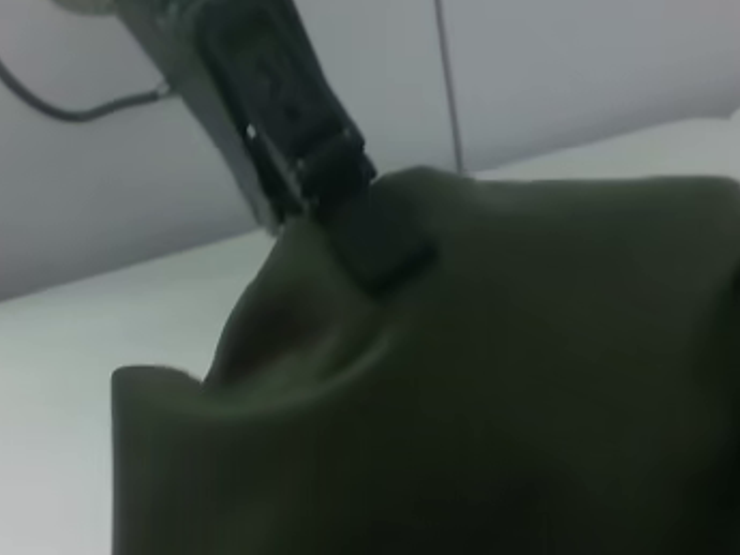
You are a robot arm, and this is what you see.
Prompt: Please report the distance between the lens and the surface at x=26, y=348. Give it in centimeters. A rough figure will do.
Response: 67 centimeters

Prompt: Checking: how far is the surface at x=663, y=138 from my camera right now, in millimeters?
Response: 818 millimeters

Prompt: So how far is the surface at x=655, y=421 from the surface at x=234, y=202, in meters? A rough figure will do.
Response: 0.49 meters

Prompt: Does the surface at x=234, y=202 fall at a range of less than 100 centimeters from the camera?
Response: Yes

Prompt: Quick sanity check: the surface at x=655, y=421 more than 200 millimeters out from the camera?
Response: Yes

